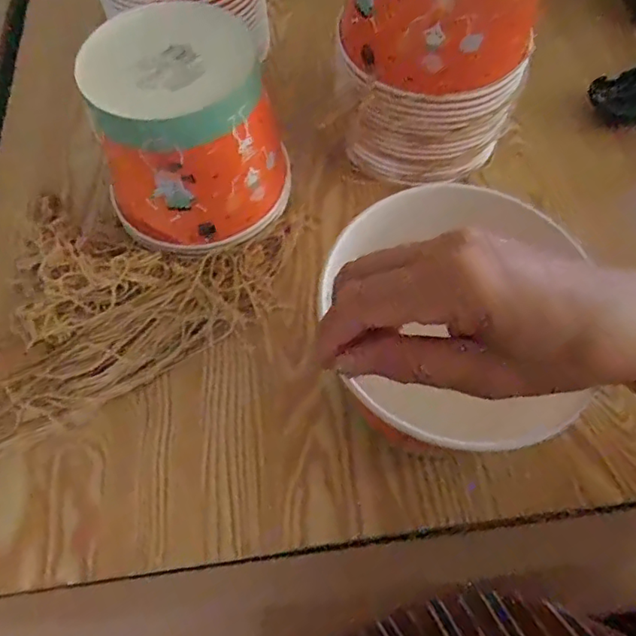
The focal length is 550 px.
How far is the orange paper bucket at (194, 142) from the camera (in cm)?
44.9
